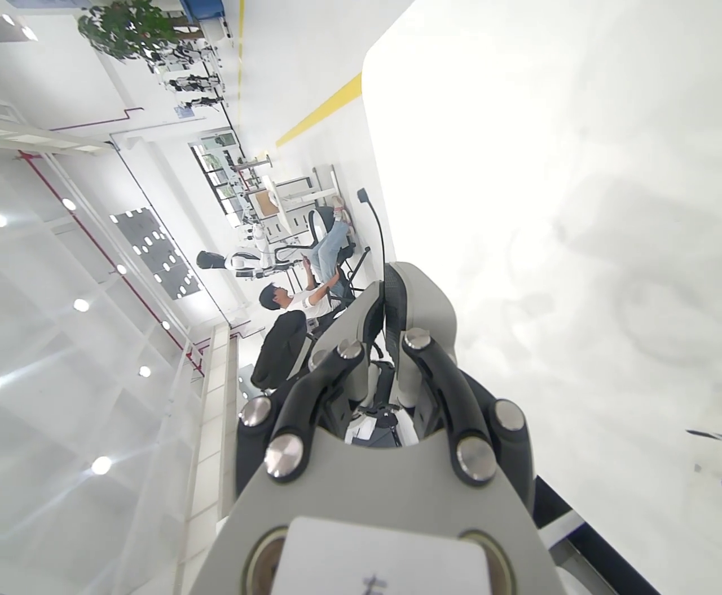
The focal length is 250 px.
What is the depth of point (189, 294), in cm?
567.1
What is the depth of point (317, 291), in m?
2.342
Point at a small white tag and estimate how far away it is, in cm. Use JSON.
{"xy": [327, 556], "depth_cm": 4.4}
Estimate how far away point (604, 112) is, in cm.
15.5
